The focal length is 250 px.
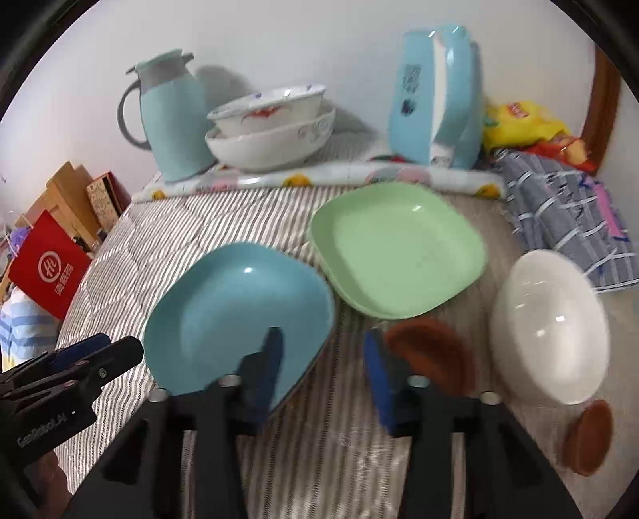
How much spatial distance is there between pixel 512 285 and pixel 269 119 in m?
0.298

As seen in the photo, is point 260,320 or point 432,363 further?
point 260,320

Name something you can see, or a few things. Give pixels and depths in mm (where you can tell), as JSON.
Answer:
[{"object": "plain white bowl", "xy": [551, 323]}, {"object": "square pale green plastic plate", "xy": [395, 248], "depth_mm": 232}, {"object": "blue plate", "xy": [236, 315], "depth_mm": 198}, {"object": "small brown saucer", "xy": [431, 351], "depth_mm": 152}]

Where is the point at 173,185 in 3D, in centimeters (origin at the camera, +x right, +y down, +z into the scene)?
(-24.4, -14.1, 32.5)

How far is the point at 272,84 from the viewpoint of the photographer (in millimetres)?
341

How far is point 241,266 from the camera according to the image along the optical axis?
0.703ft

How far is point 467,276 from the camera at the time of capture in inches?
7.18

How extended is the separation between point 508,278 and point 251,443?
21.4cm

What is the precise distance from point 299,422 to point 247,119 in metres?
0.315

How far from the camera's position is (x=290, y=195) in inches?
11.61

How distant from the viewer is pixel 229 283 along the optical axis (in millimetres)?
212

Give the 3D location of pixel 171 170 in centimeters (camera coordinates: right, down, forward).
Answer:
(-27.0, -18.0, 34.5)

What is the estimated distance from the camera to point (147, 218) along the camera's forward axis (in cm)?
31.7

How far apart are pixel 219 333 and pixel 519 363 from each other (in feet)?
0.720

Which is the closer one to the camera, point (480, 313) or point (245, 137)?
point (480, 313)

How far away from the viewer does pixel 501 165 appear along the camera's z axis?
0.228m

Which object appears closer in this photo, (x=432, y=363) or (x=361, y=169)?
(x=432, y=363)

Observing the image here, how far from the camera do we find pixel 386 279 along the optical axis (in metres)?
0.212
